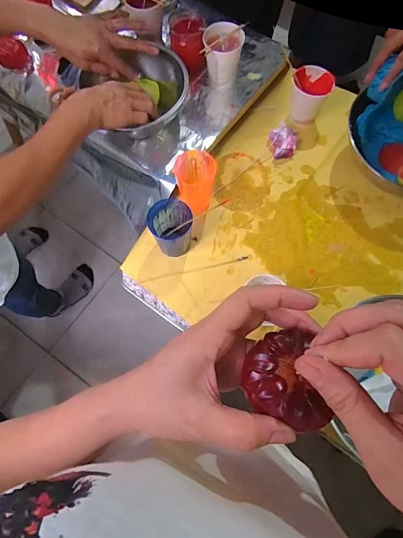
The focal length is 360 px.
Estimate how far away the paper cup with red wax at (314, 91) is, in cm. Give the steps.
Opposite edges: (310, 65), (310, 123)
Real size ≈ 11.4 cm
Size in the image = 123 − 65 = 58 px
Distance = focal length × real size / size in the image = 360 × 11.4 / 58 = 70.8 cm
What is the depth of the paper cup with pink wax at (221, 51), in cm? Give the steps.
Opposite edges: (229, 22), (213, 87)
Real size ≈ 12.6 cm
Size in the image = √((229 − 213)² + (87 − 22)²) = 67 px
Distance = focal length × real size / size in the image = 360 × 12.6 / 67 = 67.7 cm
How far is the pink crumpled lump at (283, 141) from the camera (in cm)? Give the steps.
Opposite edges: (283, 123), (283, 159)
Real size ≈ 7.0 cm
Size in the image = 159 − 123 = 36 px
Distance = focal length × real size / size in the image = 360 × 7.0 / 36 = 70.0 cm
